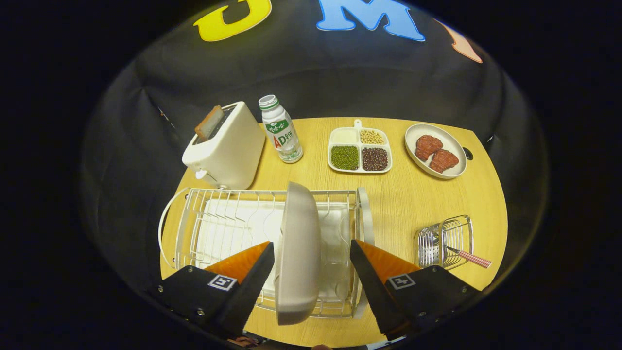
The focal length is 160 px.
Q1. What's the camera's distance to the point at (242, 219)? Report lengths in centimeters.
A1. 32.8 cm

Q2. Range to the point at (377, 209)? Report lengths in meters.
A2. 0.303 m

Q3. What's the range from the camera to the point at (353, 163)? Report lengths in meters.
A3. 0.357 m

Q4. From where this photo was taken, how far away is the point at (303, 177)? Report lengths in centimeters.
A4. 37.3 cm

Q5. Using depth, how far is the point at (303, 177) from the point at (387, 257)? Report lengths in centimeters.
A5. 29.4 cm

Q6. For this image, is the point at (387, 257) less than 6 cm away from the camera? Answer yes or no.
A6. no

